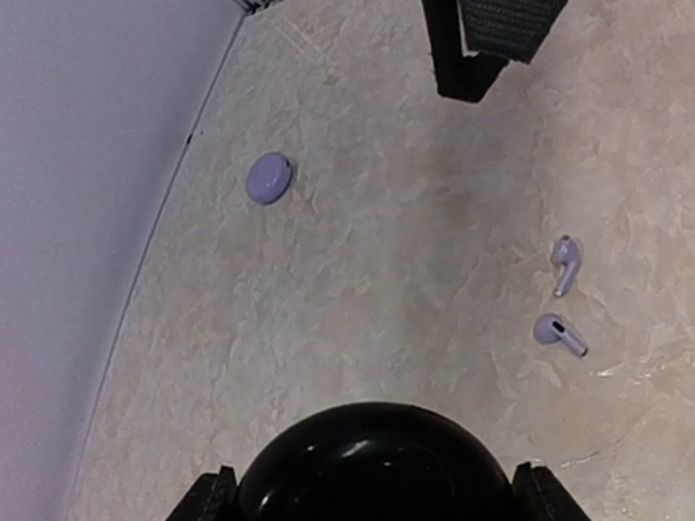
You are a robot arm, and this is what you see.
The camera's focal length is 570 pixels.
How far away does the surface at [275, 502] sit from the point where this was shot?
Roughly 8 centimetres from the viewpoint.

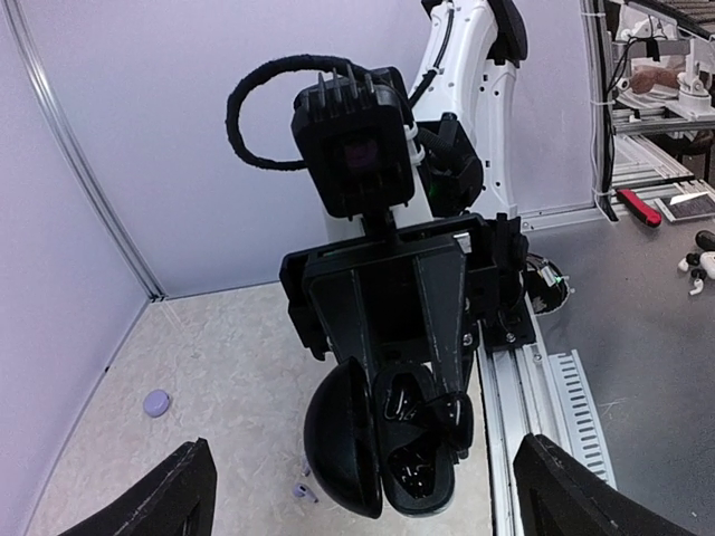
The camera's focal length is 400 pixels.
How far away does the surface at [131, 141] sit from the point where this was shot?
Roughly 68 centimetres from the viewpoint.

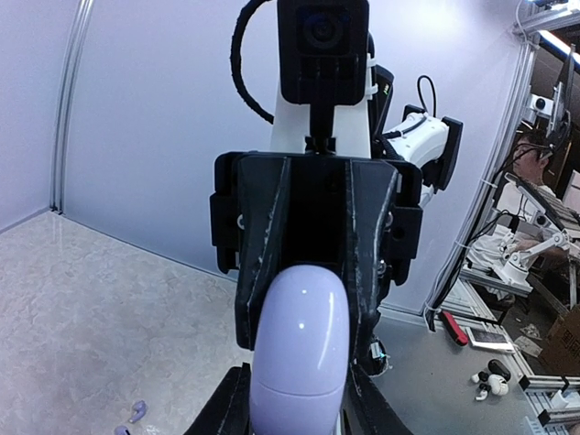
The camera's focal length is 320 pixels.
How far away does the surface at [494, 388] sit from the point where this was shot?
Roughly 49 centimetres from the viewpoint.

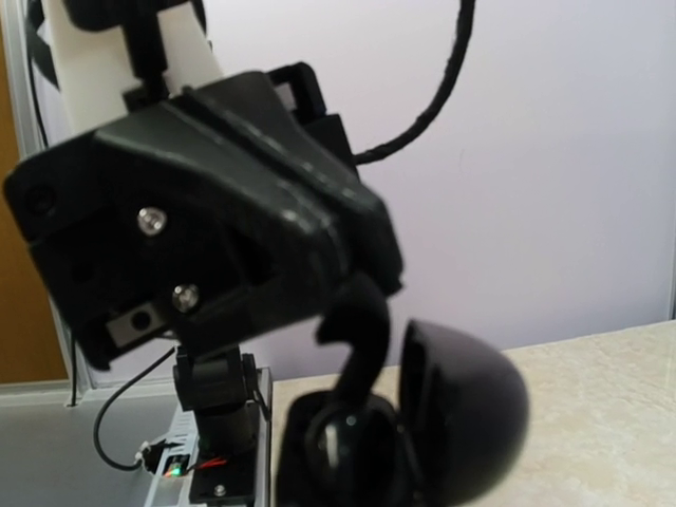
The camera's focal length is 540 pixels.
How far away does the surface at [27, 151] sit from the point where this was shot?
Roughly 69 centimetres from the viewpoint.

